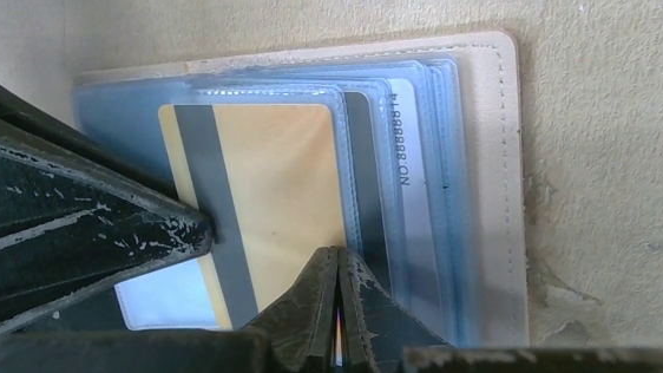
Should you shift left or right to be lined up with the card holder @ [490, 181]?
right
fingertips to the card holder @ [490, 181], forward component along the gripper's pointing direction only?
0.007 meters
